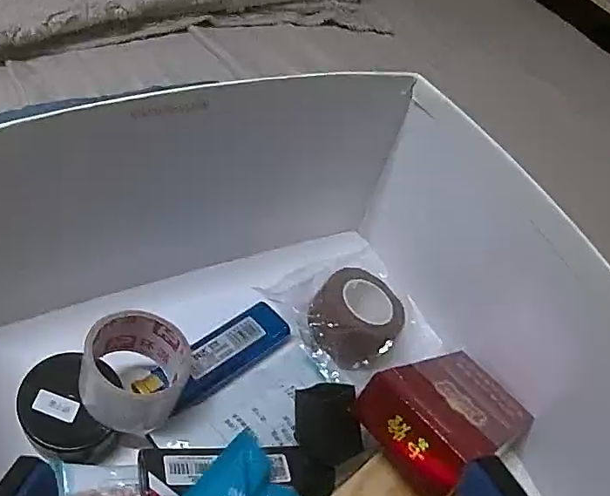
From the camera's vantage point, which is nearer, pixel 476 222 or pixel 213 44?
pixel 476 222

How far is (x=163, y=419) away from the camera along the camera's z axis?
208 millimetres

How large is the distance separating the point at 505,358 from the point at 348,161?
133 mm

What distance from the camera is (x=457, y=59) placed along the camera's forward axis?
64.4 cm

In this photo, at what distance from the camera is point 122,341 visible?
218 millimetres

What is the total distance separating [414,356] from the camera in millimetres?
288

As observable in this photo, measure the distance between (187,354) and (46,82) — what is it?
33.7 centimetres

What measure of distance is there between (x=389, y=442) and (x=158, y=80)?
0.38 m

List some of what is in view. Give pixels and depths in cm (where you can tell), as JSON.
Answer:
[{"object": "white box", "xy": [129, 215], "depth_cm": 23.8}, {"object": "brown tape roll", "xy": [351, 311], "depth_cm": 26.0}, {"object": "red carton", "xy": [443, 416], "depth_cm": 20.1}, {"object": "black tin", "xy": [59, 407], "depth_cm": 20.3}, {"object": "clear tape roll", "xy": [133, 368]}]

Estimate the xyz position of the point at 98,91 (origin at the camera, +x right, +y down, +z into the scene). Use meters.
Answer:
(-0.174, -0.139, 0.425)

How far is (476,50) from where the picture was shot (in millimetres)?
682

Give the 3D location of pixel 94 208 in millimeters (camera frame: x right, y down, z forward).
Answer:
(-92, -19, 224)

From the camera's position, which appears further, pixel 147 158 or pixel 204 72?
pixel 204 72

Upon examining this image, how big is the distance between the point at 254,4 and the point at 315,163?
37.5 cm

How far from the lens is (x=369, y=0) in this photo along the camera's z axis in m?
0.71

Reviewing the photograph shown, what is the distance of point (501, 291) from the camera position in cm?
25.3

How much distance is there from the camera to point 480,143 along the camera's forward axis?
24.4 cm

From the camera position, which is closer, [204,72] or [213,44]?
[204,72]
